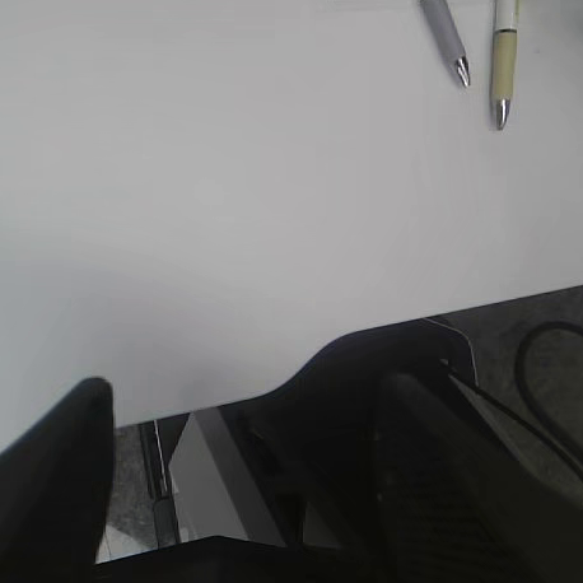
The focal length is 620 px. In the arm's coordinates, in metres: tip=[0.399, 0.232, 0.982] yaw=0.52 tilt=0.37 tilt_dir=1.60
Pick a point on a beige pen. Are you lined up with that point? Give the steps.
Beige pen: pixel (504, 55)
Where the gripper would land: (167, 299)
Gap right in the picture ≈ 0.188 m
Gap up in the picture ≈ 0.135 m
Picture right, in the arm's axes = (cos(yaw), sin(yaw)) = (cos(0.52), sin(0.52)) = (0.868, 0.497)
Picture up, in the arm's axes = (-sin(yaw), cos(yaw)) = (-0.497, 0.868)
Move = gap right × picture right + gap up × picture up = 0.188 × (0.868, 0.497) + 0.135 × (-0.497, 0.868) = (0.096, 0.211) m
Goal = tip + move = (0.399, 0.232) + (0.096, 0.211) = (0.495, 0.443) m
Distance to move = √(0.096² + 0.211²) = 0.232 m
Lined up (within 0.02 m)? 0.232 ≥ 0.02, so no
